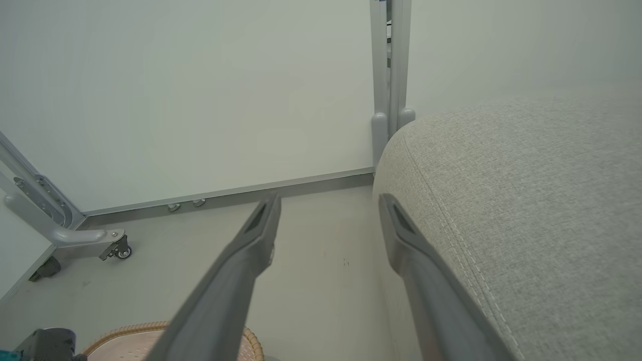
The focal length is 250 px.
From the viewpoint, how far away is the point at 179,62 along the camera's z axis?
0.517 metres

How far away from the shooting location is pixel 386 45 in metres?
0.518

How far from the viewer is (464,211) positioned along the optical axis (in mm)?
201

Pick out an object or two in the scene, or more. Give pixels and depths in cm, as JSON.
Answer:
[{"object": "metal post", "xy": [399, 65], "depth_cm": 54.2}, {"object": "seat", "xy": [526, 200], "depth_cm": 18.0}]

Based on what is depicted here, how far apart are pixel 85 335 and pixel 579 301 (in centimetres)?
82.6

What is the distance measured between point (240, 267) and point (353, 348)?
1.465ft

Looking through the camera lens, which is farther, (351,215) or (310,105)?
(351,215)

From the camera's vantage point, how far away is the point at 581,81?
0.569m

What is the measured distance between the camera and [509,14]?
1.588 ft

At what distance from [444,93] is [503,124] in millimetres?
368

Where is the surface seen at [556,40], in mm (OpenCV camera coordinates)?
(524, -309, 515)

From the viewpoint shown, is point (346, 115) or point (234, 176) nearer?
point (346, 115)

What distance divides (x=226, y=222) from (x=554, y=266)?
723mm

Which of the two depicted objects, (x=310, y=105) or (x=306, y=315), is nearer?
(x=306, y=315)

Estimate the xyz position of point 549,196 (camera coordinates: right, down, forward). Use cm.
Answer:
(16.8, 1.2, 17.5)

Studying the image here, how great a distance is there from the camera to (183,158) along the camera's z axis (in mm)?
657

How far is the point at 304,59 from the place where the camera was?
1.723ft

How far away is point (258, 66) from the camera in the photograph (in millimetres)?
530
